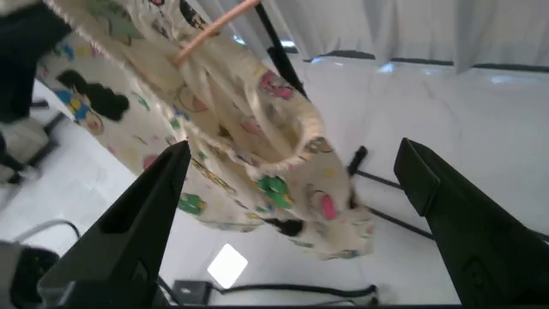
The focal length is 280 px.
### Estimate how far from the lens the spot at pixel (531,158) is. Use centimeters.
97.5

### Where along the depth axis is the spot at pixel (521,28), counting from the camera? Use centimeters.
108.1

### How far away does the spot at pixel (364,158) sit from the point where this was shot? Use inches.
50.5

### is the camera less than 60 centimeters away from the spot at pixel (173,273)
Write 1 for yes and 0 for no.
0

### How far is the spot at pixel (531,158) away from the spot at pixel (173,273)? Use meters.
1.591

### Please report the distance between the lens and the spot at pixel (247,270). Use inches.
48.1

